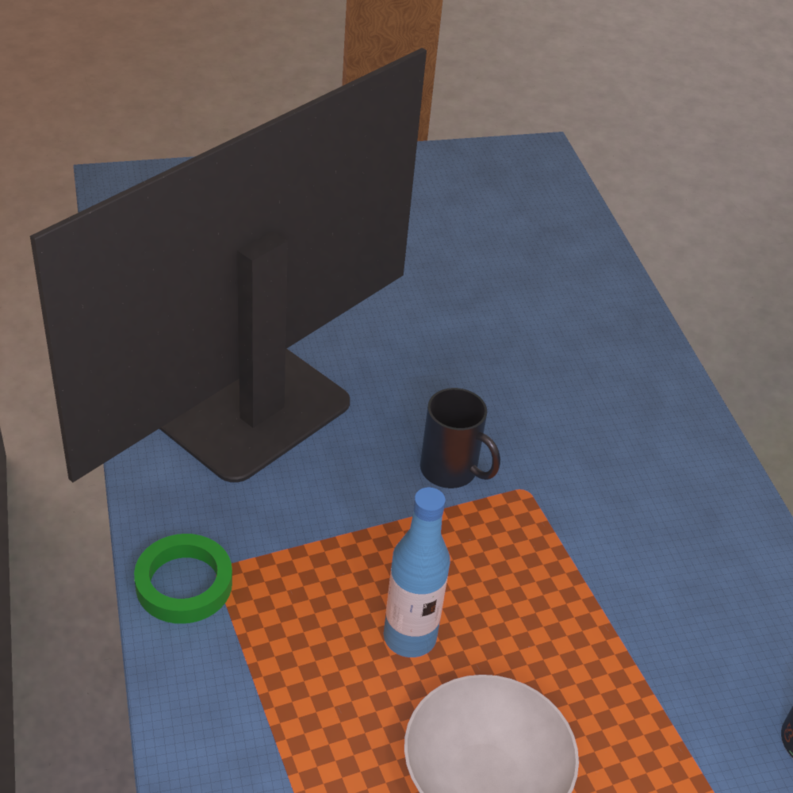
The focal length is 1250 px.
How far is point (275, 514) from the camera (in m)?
1.501
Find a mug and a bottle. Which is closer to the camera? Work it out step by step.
Mug: at (453, 446), depth ≈ 149.9 cm
Bottle: at (418, 580), depth ≈ 127.2 cm
Depths: 127.2 < 149.9
Answer: bottle
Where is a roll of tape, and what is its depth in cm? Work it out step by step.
Pixel: (187, 606)
Endpoints: (135, 578), (231, 578)
Apparent size = 231 − 135 = 96 px
Real size ≈ 10.7 cm
Distance from the camera = focal length × real size / apparent size = 1250 × 10.7 / 96 = 139.3 cm
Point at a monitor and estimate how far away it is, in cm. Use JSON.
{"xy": [230, 281], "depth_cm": 143.3}
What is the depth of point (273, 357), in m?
1.535
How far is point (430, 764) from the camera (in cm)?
126.3
